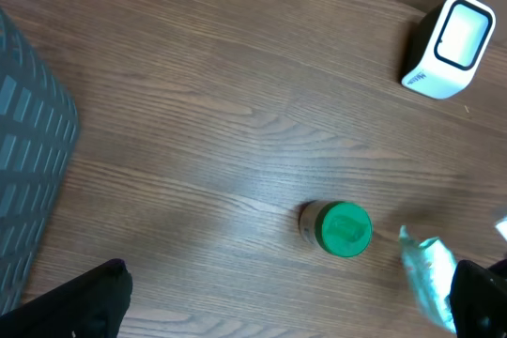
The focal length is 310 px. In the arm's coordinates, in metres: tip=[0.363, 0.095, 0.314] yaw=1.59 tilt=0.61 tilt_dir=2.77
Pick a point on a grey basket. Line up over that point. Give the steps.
Grey basket: pixel (28, 130)
Where the gripper would land: (216, 219)
Gap right in the picture ≈ -0.157 m
Gap up in the picture ≈ 0.078 m
Picture right, in the arm's axes = (cos(yaw), sin(yaw)) = (cos(1.59), sin(1.59)) = (-0.019, 1.000)
Picture up, in the arm's axes = (-sin(yaw), cos(yaw)) = (-1.000, -0.019)
Move = gap right × picture right + gap up × picture up = -0.157 × (-0.019, 1.000) + 0.078 × (-1.000, -0.019) = (-0.075, -0.158) m
Goal = tip + move = (0.363, 0.095) + (-0.075, -0.158) = (0.288, -0.063) m
Distance to move = √((-0.075)² + (-0.158)²) = 0.175 m
Lined up to begin with (within 0.02 m)? 0.175 ≥ 0.02, so no
